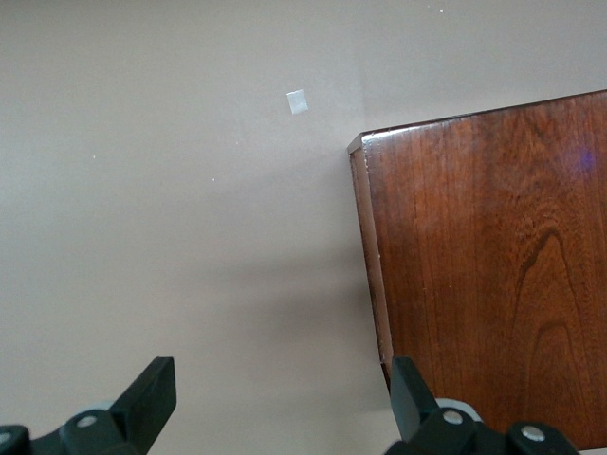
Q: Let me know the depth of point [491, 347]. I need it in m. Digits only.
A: 0.348
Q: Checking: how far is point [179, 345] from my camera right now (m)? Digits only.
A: 0.586
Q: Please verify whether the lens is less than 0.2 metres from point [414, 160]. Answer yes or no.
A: no
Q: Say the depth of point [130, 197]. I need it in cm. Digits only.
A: 55.1
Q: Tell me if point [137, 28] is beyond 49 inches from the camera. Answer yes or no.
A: no
